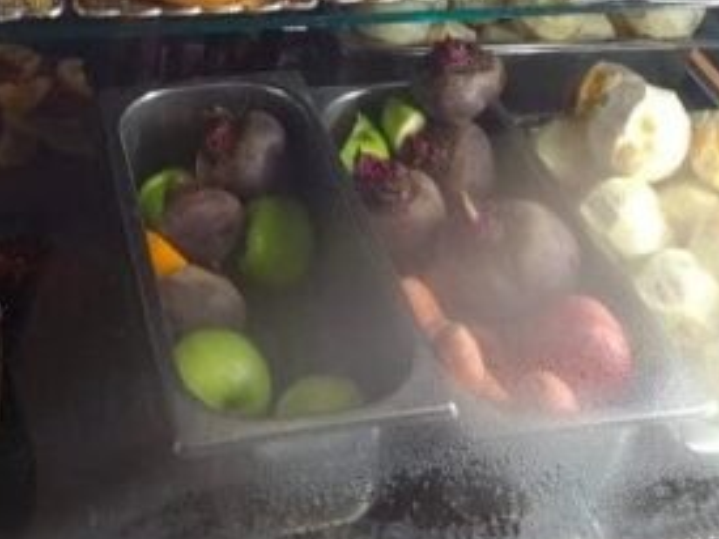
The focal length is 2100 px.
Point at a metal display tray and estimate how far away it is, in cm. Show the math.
Position in the image: (594, 278)
Opposite edges: (349, 90), (662, 419)
Size in the image = √((662 − 349)² + (419 − 90)²) = 454 px
Physical size ≈ 27.6 cm
Depth = focal length × physical size / size in the image = 2100 × 27.6 / 454 = 127.7 cm
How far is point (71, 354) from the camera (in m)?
1.310
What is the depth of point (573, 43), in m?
1.553
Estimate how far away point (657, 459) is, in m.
1.286
